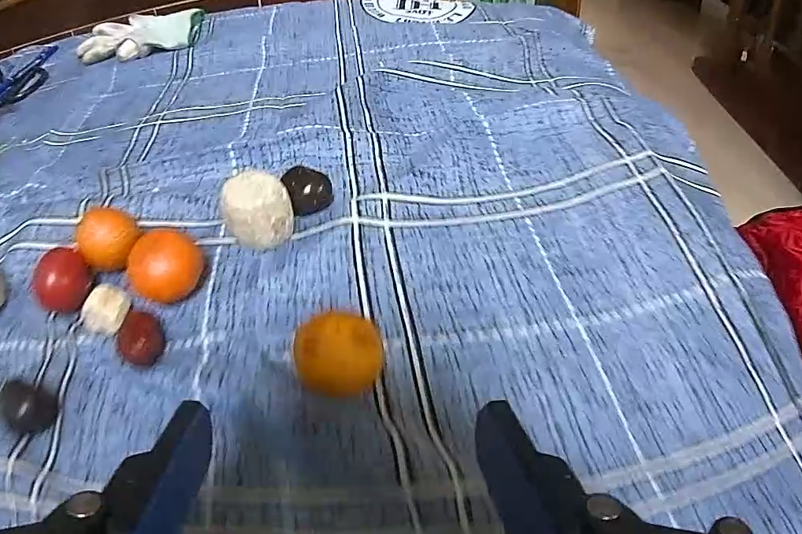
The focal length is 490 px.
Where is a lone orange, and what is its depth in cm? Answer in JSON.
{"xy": [338, 353], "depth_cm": 16.0}
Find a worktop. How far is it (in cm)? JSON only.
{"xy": [545, 209], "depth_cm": 23.1}
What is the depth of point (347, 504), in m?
0.145
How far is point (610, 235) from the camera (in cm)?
21.0
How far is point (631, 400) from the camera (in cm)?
15.6
